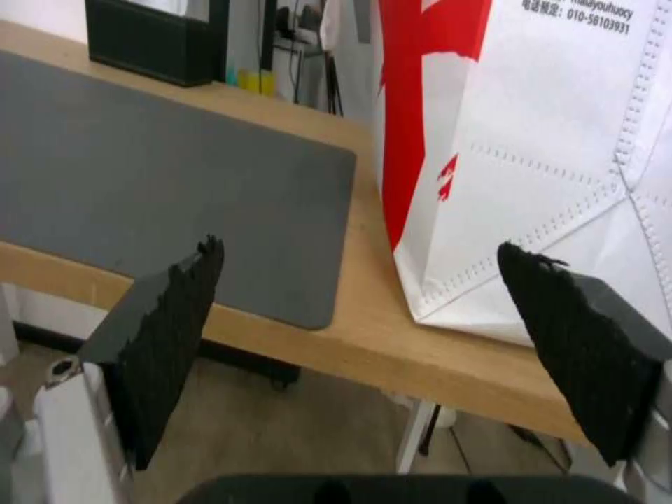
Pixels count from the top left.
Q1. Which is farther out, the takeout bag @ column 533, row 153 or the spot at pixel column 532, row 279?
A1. The takeout bag @ column 533, row 153.

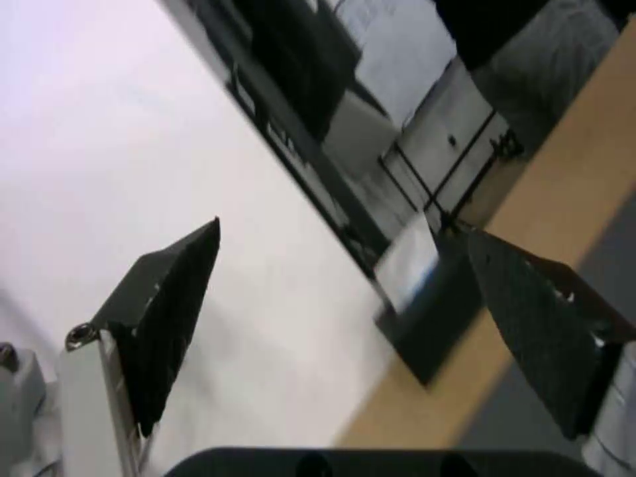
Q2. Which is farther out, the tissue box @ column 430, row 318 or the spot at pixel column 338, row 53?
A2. The spot at pixel column 338, row 53.

